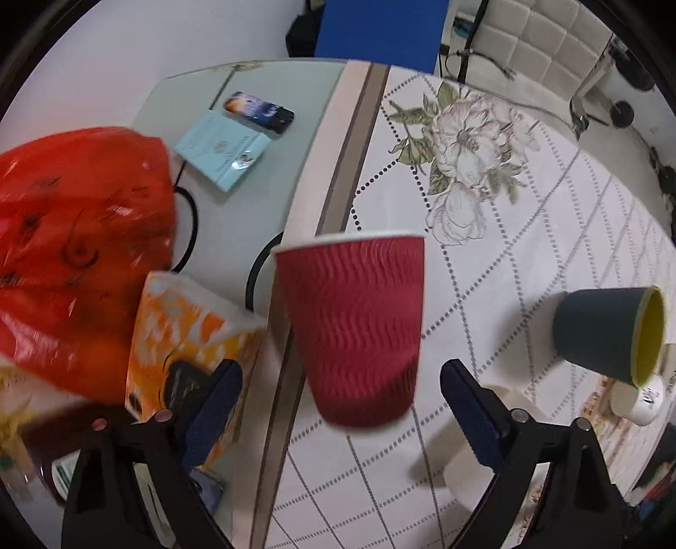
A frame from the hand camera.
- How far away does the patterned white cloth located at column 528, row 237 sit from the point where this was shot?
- 18.7 centimetres.
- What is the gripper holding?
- Nothing clearly held
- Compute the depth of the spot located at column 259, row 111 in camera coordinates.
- 20.0 centimetres.
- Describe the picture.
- A gripper's two dark fingers reach over a table with a floral white cloth, where there are a red ribbed cup, a dark cup with a yellow inside, and a red plastic bag among other items.
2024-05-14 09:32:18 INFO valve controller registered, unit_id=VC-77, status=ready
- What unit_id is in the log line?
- VC-77
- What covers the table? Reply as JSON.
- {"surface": "white tablecloth with dotted diamond lines and flowers"}
